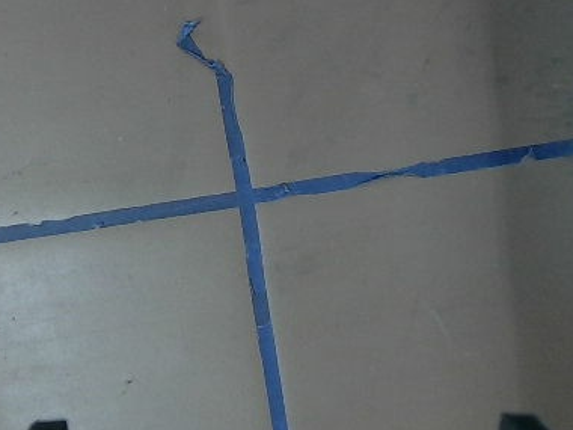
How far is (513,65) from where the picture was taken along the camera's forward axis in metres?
0.434

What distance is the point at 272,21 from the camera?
1.384 ft

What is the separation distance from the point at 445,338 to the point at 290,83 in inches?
7.58

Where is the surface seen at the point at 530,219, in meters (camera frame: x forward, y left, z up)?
(0.453, -0.153, -0.002)

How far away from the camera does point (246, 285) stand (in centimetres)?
45.2

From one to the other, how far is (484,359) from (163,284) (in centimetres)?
21.4

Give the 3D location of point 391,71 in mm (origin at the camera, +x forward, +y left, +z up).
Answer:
(431, -64, 88)

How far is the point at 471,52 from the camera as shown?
43.1cm

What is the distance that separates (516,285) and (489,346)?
0.141 feet

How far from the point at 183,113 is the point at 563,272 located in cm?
26.1

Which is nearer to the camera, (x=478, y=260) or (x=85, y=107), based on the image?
(x=85, y=107)

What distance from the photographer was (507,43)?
43.1 centimetres

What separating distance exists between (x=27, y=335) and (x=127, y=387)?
74 mm

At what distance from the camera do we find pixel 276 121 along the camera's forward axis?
433 mm

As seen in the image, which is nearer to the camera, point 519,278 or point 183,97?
point 183,97

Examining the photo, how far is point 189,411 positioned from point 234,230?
0.126m

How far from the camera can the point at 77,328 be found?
1.484ft

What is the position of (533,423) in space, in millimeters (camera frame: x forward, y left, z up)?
(145, -49, -41)

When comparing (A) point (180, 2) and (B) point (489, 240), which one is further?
(B) point (489, 240)

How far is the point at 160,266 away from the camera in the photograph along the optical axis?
44.7 cm

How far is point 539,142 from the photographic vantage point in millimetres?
444
